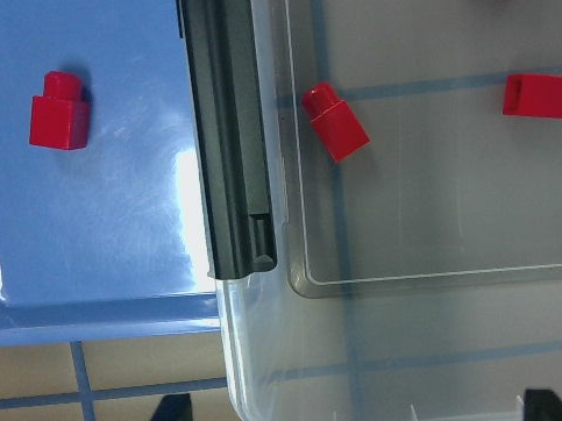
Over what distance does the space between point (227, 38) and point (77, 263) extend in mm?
282

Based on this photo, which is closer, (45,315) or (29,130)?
(29,130)

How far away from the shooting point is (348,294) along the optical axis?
18.14 inches

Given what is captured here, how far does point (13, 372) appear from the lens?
1.616 feet

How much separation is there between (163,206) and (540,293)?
0.330 m

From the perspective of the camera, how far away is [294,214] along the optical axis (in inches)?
17.73

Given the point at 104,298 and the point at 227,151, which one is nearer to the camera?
the point at 227,151

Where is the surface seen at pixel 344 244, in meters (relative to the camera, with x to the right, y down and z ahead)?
(0.054, 0.029, 0.453)

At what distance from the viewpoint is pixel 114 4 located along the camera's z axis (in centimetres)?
43.0

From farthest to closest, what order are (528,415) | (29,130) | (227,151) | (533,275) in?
(533,275)
(29,130)
(227,151)
(528,415)

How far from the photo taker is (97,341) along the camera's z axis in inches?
18.98

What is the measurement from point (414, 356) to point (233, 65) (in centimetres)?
31.4

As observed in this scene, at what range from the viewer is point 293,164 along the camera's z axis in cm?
44.3

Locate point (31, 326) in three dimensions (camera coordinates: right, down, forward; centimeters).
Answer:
(-20.6, 9.6, 46.0)

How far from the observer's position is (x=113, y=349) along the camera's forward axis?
483 mm

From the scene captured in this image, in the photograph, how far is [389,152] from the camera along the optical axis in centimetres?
43.8

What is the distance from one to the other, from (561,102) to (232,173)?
26.7 cm

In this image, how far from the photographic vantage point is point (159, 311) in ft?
1.518

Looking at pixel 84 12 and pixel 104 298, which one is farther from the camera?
pixel 104 298

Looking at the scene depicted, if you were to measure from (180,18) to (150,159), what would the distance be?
0.663 feet

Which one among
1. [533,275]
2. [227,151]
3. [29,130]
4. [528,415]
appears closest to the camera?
[528,415]

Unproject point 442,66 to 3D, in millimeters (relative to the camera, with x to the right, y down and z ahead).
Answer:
(129, -115, 424)

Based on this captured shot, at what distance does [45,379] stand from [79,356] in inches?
1.55
